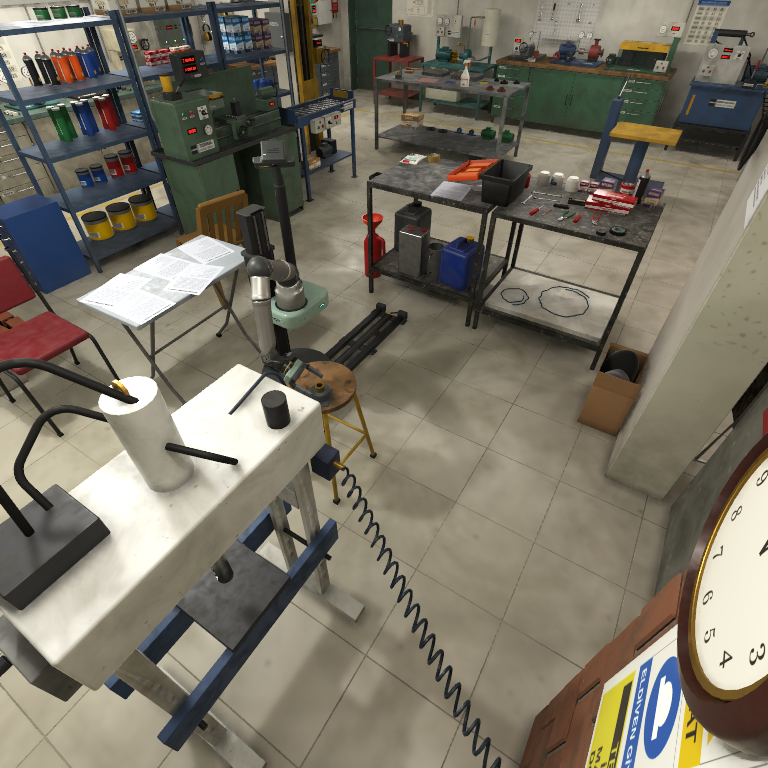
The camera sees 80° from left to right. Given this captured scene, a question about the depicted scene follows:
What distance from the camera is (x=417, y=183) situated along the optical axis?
122.47 inches

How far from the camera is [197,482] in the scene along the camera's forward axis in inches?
39.87

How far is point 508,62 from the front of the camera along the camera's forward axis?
6.802 metres

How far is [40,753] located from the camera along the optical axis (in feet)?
5.203

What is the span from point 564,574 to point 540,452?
691mm

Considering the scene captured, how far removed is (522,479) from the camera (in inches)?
95.18

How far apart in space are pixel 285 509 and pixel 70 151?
135.12 inches

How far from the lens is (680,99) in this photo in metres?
6.592

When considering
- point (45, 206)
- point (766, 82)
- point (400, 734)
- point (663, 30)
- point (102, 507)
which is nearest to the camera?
point (102, 507)

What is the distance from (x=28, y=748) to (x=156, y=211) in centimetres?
433.0

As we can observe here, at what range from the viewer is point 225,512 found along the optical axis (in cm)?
100.9

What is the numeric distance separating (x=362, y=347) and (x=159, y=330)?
1.512m

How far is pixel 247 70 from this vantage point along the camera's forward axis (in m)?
4.271

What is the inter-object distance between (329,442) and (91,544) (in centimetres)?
123.2

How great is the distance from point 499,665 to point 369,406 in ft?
4.921

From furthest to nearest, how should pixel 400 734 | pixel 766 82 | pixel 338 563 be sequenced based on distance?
1. pixel 766 82
2. pixel 338 563
3. pixel 400 734

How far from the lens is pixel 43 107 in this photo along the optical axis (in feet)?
15.388

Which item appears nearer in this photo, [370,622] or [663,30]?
[370,622]

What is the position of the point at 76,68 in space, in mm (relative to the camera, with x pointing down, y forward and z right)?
(-2396, 3469, -2336)

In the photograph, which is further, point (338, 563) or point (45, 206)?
point (45, 206)

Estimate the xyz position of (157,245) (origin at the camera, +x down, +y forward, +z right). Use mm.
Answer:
(-1309, 4319, -2142)

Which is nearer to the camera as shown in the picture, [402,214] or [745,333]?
[745,333]

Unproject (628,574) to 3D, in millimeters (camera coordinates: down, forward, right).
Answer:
(856, 2052, 1098)
